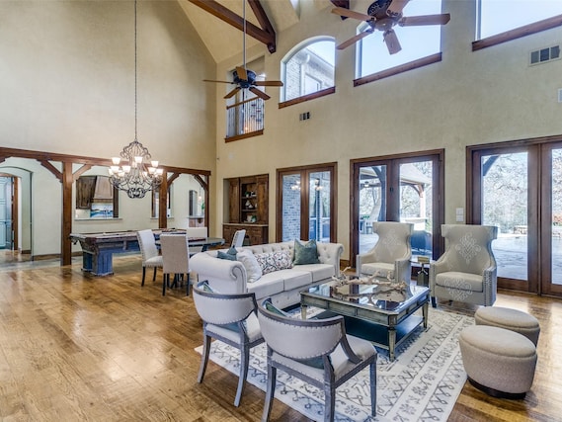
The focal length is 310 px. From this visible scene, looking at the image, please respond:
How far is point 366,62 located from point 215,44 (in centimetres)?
523

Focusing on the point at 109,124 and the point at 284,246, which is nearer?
the point at 284,246

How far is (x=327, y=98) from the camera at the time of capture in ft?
23.9

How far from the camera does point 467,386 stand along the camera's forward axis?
2.29 meters

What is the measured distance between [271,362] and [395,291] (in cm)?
185

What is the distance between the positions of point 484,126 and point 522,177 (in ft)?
3.40

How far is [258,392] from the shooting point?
228 centimetres

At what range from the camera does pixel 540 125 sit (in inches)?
181

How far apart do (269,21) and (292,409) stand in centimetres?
892

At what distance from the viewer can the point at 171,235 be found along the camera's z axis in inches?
192

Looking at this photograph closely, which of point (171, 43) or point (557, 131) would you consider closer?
point (557, 131)

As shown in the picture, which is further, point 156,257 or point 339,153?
point 339,153

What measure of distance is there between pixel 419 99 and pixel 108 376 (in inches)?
246

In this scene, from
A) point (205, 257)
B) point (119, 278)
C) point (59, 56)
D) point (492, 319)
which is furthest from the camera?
point (59, 56)

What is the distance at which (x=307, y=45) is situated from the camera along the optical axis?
7.95 meters

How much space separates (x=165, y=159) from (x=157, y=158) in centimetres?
24

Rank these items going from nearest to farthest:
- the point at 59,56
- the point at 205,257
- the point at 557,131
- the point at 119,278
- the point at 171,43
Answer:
1. the point at 205,257
2. the point at 557,131
3. the point at 119,278
4. the point at 59,56
5. the point at 171,43

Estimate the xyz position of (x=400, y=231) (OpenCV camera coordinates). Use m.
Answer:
(1.99, 0.34, 5.09)

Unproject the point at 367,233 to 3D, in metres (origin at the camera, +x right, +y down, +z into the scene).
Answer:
(1.92, 0.50, 6.77)

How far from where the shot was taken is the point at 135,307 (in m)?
4.29

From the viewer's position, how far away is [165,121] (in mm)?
9005

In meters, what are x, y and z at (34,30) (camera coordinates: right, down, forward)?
(-5.34, -3.92, 6.96)

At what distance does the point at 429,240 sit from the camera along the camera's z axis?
588cm
